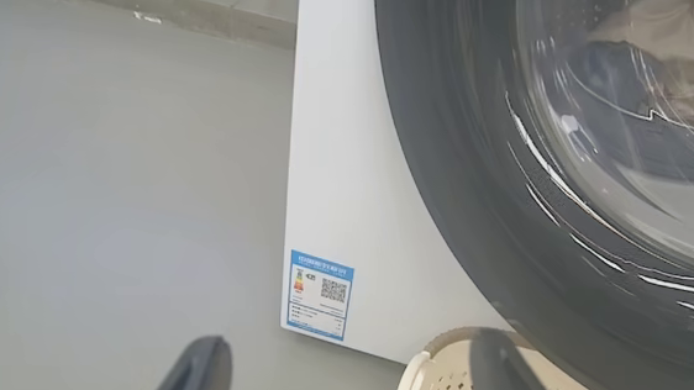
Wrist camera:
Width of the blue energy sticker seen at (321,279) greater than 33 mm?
Yes.

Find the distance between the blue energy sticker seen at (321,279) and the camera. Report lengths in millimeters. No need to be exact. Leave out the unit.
593

